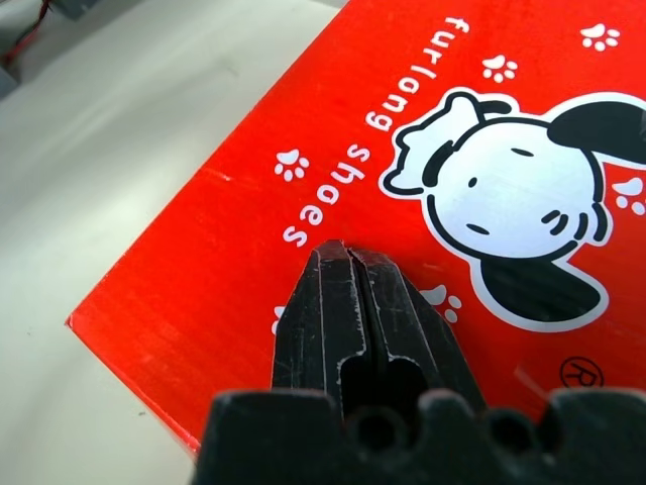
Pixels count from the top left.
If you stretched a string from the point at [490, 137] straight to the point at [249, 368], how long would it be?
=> About 98 millimetres
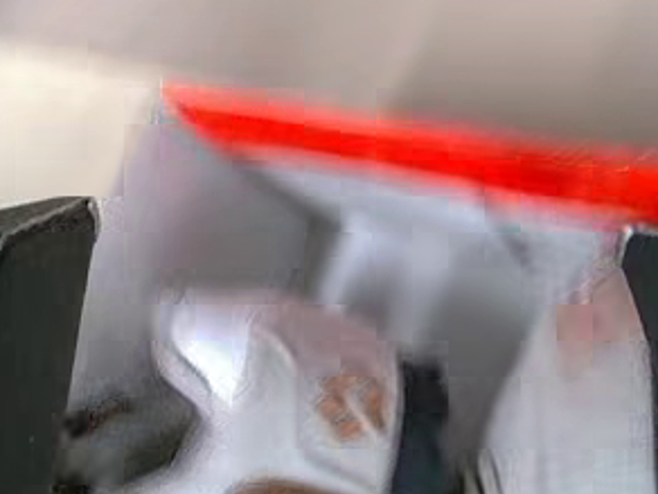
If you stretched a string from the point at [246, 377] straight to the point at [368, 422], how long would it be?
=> About 26 millimetres
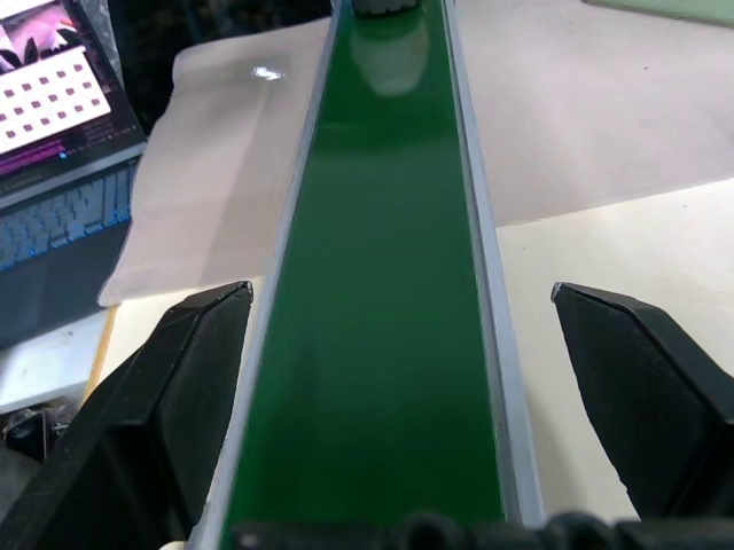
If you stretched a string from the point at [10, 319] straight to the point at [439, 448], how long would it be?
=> About 443 millimetres
